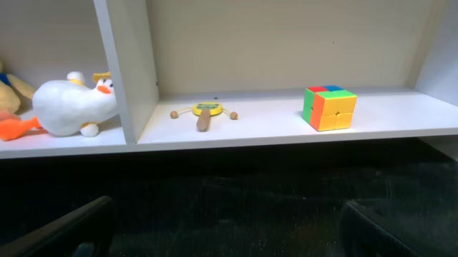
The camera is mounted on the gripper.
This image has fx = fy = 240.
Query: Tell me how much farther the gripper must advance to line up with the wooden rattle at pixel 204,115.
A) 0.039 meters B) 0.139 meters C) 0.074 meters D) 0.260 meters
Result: D
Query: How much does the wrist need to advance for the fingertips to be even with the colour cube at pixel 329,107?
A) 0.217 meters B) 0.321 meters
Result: A
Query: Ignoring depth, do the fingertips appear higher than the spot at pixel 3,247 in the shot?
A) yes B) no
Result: A
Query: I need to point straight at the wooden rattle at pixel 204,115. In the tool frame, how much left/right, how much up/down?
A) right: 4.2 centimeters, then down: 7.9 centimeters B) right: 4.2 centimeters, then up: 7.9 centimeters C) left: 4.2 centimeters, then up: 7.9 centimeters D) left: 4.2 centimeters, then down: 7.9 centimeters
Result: D
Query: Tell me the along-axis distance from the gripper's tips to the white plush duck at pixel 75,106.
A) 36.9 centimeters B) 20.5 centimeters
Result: B
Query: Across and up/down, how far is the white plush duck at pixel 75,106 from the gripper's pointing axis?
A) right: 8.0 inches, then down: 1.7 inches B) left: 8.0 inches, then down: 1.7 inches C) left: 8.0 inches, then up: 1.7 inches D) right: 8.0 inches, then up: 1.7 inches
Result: B
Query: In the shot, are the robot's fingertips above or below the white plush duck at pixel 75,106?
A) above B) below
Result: B
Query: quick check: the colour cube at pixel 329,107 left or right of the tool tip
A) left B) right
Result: B
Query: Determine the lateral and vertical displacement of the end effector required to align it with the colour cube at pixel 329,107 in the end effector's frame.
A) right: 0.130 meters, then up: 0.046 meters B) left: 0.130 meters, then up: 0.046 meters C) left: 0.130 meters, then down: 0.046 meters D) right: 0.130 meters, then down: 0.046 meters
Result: D
